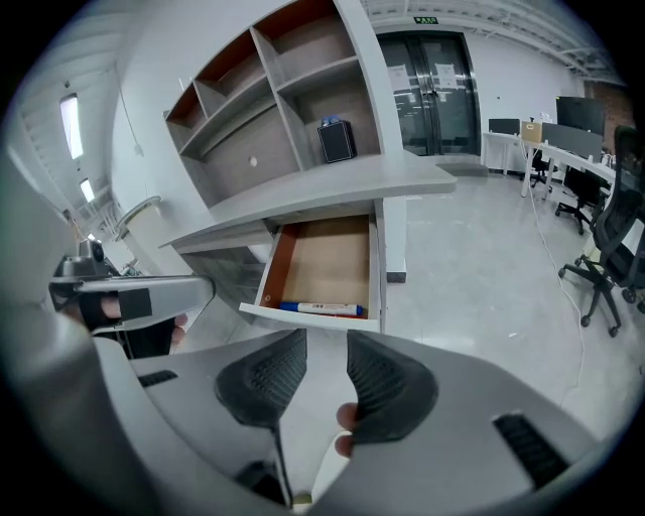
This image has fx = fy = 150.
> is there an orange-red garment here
No
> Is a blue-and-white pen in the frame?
Yes
